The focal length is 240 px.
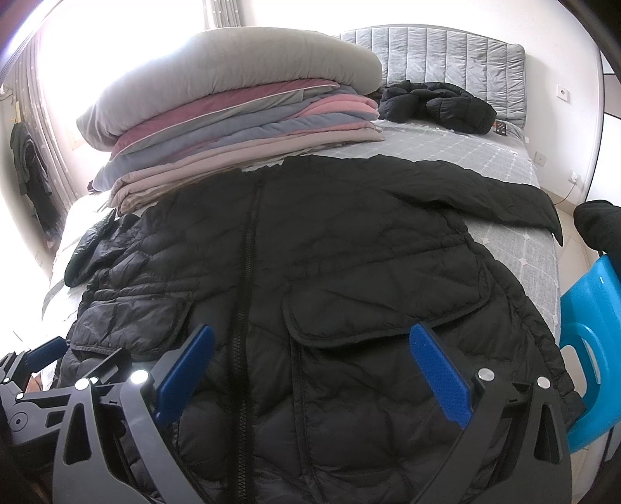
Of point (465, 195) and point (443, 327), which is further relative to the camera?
point (465, 195)

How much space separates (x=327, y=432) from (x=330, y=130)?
0.70 meters

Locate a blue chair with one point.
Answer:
[590, 330]

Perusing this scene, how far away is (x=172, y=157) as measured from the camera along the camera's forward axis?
0.56 m

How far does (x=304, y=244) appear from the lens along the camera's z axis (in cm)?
29.8

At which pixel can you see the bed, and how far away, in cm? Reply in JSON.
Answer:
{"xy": [485, 155], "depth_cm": 55.7}

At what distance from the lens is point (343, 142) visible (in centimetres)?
65.4

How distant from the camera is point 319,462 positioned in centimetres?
11.8

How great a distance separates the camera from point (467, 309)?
0.18 meters

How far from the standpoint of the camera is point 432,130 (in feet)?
2.46

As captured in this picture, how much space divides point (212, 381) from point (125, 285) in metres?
0.23

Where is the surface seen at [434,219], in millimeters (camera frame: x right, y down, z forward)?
(176, -58, 303)

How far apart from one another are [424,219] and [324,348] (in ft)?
0.78

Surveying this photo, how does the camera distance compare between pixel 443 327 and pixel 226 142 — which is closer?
pixel 443 327

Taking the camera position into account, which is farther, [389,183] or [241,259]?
[389,183]

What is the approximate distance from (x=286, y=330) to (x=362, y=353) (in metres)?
0.07

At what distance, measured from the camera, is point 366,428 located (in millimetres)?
131

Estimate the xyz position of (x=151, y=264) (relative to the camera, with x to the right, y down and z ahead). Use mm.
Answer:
(-230, 7, 294)

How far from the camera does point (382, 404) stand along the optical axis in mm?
142
